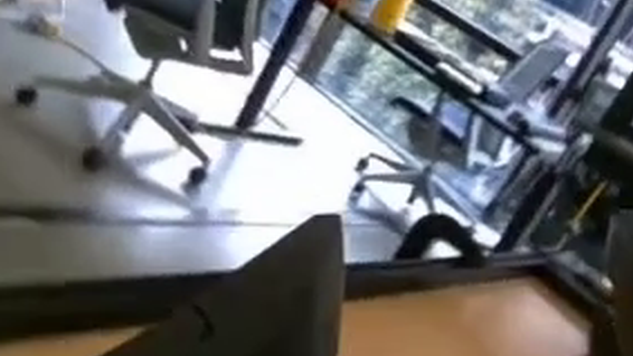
Of the surface at (121, 184) and the surface at (298, 130), which has the smaller depth?
[A] the surface at (298, 130)
[B] the surface at (121, 184)
[B]
Looking from the camera, how much further away is the surface at (121, 68) than the surface at (173, 52)?
[A] 4.59 m
[B] 1.36 m
[C] 0.74 m
[D] 2.50 m
[C]
From where the camera stands, is the surface at (625, 274) or the surface at (220, 61) closer?
[A] the surface at (625, 274)
[B] the surface at (220, 61)
[A]
What's the depth to the surface at (83, 135)?
[A] 2.43 m
[B] 4.94 m
[A]
The surface at (173, 52) and the surface at (625, 274): distance?
[A] 2.36 m
[B] 1.55 m
[C] 1.01 m
[D] 0.66 m
[A]
